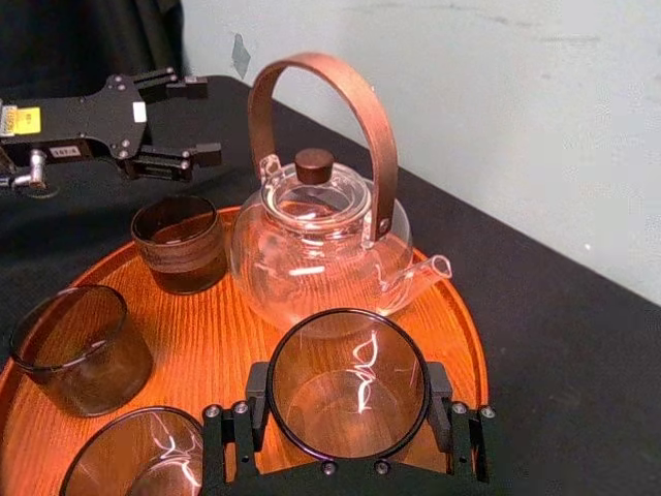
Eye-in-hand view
Input: Where along the depth axis is the point at (237, 181), counting from the camera?
Options: 100.6 cm | 206.9 cm | 23.8 cm | 49.0 cm
Output: 49.0 cm
Input: Measured from the camera, is the point at (605, 415) farther than the point at (458, 215)?
Options: No | Yes
Output: No
Input: Let me know how far beyond the point at (262, 132) the point at (344, 153) sits along the viewing direction.
Options: 41.2 cm | 7.4 cm | 23.2 cm | 13.1 cm
Output: 23.2 cm
